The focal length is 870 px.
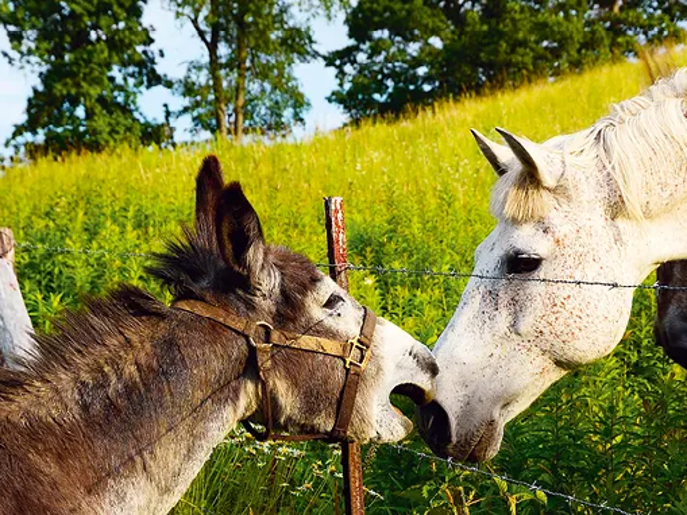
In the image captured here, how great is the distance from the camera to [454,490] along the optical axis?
13.6 feet

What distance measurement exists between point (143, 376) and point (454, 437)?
1225 mm

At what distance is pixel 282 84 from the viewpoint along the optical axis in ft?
112

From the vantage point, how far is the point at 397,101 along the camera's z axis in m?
37.0

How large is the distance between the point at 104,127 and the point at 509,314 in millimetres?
29063

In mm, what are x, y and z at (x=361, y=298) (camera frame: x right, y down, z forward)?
(129, 306, 6491)

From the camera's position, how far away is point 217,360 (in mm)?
2706

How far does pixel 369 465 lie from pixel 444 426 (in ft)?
4.53

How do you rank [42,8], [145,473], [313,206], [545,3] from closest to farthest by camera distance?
[145,473] → [313,206] → [42,8] → [545,3]

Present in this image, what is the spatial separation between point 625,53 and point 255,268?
35861mm

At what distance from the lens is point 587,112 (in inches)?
575

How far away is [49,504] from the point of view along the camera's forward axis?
7.89ft

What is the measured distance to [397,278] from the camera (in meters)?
7.69

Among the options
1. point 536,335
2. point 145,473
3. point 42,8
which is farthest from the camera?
point 42,8

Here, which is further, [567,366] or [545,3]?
[545,3]

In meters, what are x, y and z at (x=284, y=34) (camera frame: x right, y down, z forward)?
(-2.37, -8.89, 34.55)

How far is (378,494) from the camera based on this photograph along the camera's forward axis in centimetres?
424

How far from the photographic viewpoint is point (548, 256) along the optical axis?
10.4ft

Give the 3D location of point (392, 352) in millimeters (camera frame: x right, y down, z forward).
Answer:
(166, 326, 2997)

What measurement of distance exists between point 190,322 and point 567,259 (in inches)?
54.1

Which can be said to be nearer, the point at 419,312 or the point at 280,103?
the point at 419,312

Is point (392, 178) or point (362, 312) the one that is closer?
point (362, 312)

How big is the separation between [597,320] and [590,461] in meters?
1.07
